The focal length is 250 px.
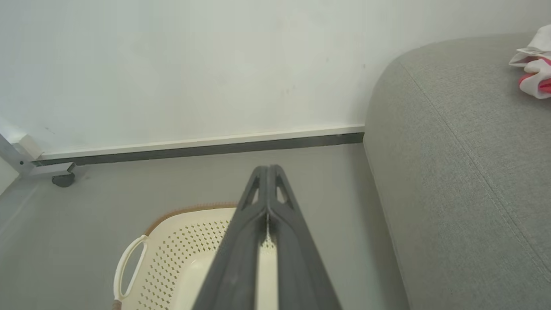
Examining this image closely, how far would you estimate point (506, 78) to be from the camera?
303mm

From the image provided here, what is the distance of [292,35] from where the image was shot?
1.886ft

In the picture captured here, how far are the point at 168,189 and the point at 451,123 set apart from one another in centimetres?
71.8

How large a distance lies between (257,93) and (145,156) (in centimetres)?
47.1

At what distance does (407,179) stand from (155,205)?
65.5 cm

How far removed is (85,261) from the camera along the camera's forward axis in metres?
0.60

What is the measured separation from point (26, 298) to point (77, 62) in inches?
24.24

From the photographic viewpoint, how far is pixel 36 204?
77.9cm

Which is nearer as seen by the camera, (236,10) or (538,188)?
(538,188)

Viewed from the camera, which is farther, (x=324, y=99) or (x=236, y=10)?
(x=324, y=99)

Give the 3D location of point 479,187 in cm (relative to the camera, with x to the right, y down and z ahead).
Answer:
(21.0, 3.3, 24.0)

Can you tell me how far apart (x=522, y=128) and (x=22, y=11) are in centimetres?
99.9

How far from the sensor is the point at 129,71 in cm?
65.5

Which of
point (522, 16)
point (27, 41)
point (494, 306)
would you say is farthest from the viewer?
point (27, 41)

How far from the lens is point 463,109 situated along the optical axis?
30.2 centimetres

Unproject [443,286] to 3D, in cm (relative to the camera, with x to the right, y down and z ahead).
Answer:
(18.3, 14.3, 24.8)

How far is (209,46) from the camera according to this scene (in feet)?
1.98

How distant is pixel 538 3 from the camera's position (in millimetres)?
484

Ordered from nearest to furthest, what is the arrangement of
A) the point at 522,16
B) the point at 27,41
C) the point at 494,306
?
1. the point at 494,306
2. the point at 522,16
3. the point at 27,41

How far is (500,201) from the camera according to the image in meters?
0.22

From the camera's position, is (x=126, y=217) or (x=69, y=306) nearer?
(x=69, y=306)

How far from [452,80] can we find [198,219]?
508 millimetres

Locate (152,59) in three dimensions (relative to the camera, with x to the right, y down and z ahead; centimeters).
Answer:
(-31.5, -24.6, 63.0)
